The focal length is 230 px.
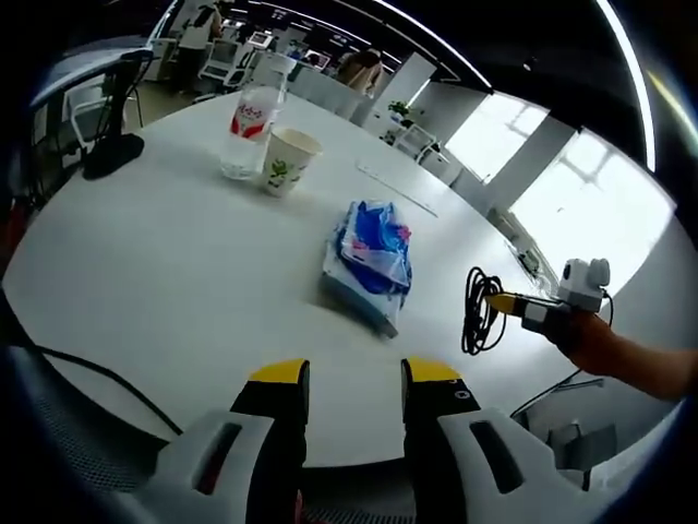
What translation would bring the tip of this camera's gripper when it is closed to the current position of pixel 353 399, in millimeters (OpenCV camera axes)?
(1, 69, 50)

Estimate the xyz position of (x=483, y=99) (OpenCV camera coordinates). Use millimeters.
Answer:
(2549, -3201, 3240)

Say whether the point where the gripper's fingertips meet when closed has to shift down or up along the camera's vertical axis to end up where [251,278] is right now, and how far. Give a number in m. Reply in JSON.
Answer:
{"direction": "up", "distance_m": 0.033}

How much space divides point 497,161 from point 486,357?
361.1cm

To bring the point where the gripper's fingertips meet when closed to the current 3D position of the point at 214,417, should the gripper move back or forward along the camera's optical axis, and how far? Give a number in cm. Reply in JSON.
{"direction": "back", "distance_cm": 7.1}

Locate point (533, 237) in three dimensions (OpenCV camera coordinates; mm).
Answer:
(2131, -276, 2151)

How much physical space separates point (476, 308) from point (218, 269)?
0.295 metres

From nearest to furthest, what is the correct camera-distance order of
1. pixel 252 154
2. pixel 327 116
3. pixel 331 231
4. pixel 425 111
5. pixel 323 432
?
pixel 323 432
pixel 252 154
pixel 331 231
pixel 327 116
pixel 425 111

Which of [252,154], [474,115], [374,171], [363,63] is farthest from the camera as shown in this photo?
[474,115]

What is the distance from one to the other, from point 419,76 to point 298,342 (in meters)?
6.072

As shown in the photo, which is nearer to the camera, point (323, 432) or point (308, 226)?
point (323, 432)

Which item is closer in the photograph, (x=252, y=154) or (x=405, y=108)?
(x=252, y=154)

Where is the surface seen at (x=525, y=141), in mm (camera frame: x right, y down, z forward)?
(2497, -1756, 2377)

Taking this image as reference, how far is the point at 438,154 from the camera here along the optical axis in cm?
308.5

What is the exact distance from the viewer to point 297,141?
27.7 cm

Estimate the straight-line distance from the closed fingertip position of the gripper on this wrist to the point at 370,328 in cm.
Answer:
11.9

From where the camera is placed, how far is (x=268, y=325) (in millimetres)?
178

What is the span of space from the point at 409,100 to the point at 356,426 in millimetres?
5960

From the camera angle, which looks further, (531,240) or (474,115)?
(474,115)

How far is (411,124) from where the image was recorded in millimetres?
2830

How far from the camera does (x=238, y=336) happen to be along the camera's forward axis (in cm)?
15.7

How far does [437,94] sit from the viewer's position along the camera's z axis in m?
4.465

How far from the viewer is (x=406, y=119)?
10.209 feet

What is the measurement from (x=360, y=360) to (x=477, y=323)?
16.0 centimetres

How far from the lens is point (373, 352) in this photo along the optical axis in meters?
0.220

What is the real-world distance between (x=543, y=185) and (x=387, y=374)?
3.195 m

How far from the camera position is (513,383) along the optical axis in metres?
0.323
